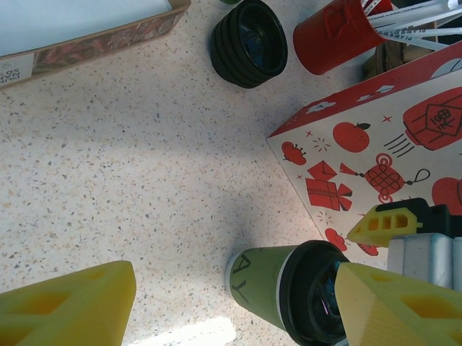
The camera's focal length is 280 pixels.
- sideways offset the cup at column 283, row 284 vs gripper
- right by 0.039 metres
- Along the tool's pointing axis, how far past the tip is the cup at column 283, row 284?
- 0.091 metres
- How far should the fingers shift up or down, in the wrist frame, to be in line with the cup at column 283, row 284?
- down by 0.107 metres
